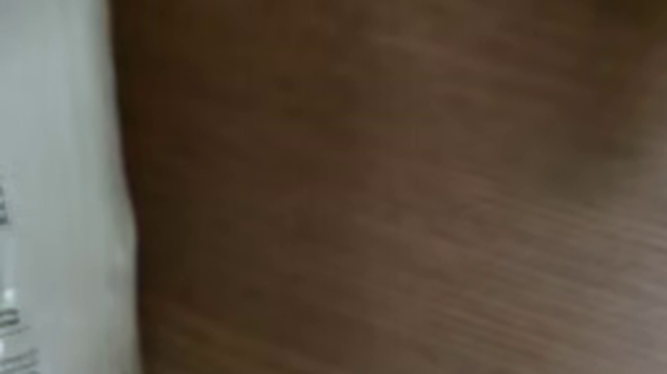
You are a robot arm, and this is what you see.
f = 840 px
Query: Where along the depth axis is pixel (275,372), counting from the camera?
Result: around 16.0 centimetres
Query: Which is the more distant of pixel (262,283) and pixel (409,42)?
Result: pixel (262,283)
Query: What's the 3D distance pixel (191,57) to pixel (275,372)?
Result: around 6.6 centimetres
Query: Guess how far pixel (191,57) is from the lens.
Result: around 12.4 centimetres
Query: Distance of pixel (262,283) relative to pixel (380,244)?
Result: around 2.5 centimetres
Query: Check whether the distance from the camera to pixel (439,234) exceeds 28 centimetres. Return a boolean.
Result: false
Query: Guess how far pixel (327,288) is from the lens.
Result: around 14.3 centimetres
